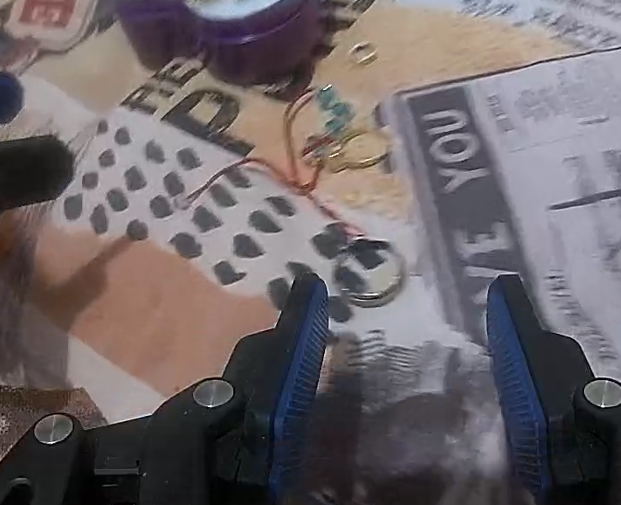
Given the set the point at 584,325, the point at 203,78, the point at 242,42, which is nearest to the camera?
the point at 584,325

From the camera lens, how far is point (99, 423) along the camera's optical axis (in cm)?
13.8

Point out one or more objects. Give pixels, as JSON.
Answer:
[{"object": "silver ring", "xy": [375, 271]}]

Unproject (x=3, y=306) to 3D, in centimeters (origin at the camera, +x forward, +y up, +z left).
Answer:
(16.2, -2.2, 10.4)

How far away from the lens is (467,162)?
0.586 feet

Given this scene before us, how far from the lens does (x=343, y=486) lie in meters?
0.120

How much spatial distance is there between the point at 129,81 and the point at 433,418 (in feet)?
0.670

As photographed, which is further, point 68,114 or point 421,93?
point 68,114

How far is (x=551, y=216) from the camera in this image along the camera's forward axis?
163 mm

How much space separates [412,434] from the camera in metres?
0.127

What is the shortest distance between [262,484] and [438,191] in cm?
12.5

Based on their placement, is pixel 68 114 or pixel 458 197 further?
pixel 68 114

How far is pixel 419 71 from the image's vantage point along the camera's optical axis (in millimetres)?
208

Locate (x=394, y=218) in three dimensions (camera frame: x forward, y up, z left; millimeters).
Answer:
(174, 11, -27)

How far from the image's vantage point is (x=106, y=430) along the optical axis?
8.5cm

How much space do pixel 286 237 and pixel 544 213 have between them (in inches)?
3.32

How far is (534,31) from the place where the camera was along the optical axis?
0.204 meters

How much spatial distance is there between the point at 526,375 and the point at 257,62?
6.45 inches
